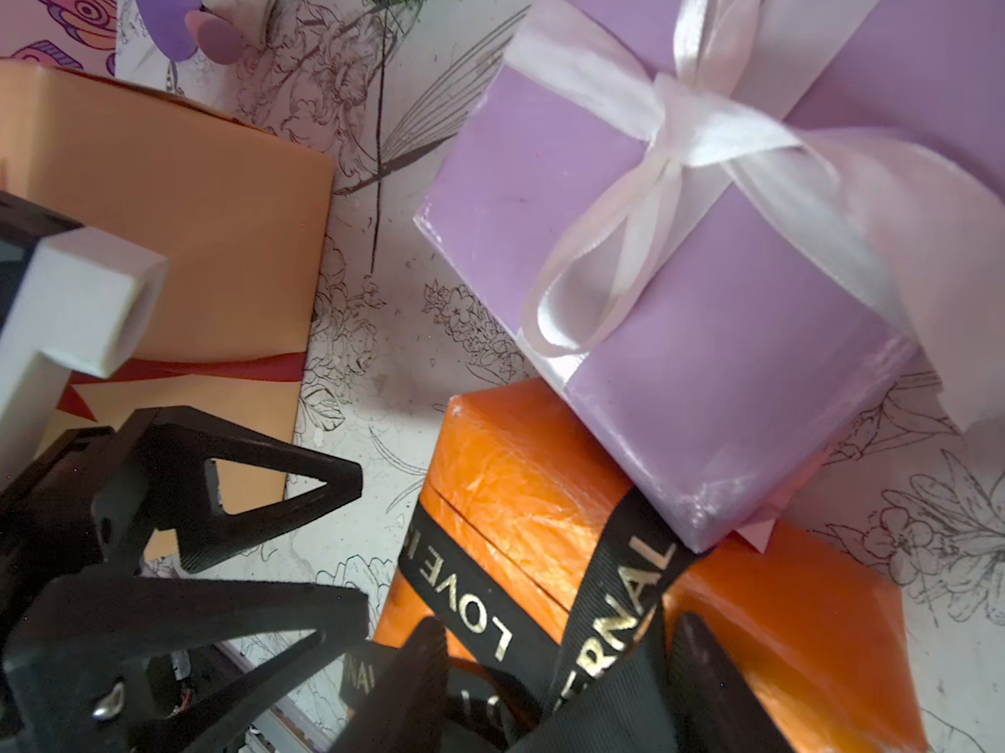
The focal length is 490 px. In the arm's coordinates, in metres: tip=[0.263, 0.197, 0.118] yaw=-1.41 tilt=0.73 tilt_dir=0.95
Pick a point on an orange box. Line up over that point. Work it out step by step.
Orange box: at (800, 618)
Where the gripper would land: (623, 591)
Error right in the image ≈ 0.038 m
Error up in the image ≈ -0.003 m
Image right, in the arm's axes = (cos(yaw), sin(yaw)) = (cos(-1.41), sin(-1.41)) = (0.160, -0.987)
Image up, in the arm's axes = (-sin(yaw), cos(yaw)) = (0.987, 0.160)
Move = error right * image right + error up * image up = 0.038 * (0.160, -0.987) + (-0.003) * (0.987, 0.160) = (0.003, -0.038) m
Goal = tip + move = (0.263, 0.197) + (0.003, -0.038) = (0.266, 0.159) m
Distance to move = sqrt(0.003^2 + (-0.038)^2) = 0.038 m
Already lined up (within 0.02 m)? 0.038 >= 0.02, so no
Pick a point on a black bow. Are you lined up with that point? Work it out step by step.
Black bow: at (587, 749)
Where the gripper would land: (623, 591)
Error right in the image ≈ -0.002 m
Error up in the image ≈ -0.028 m
Image right, in the arm's axes = (cos(yaw), sin(yaw)) = (cos(-1.41), sin(-1.41)) = (0.160, -0.987)
Image up, in the arm's axes = (-sin(yaw), cos(yaw)) = (0.987, 0.160)
Move = error right * image right + error up * image up = -0.002 * (0.160, -0.987) + (-0.028) * (0.987, 0.160) = (-0.028, -0.003) m
Goal = tip + move = (0.263, 0.197) + (-0.028, -0.003) = (0.235, 0.194) m
Distance to move = sqrt((-0.028)^2 + (-0.003)^2) = 0.028 m
Lined up (within 0.02 m)? 0.028 >= 0.02, so no
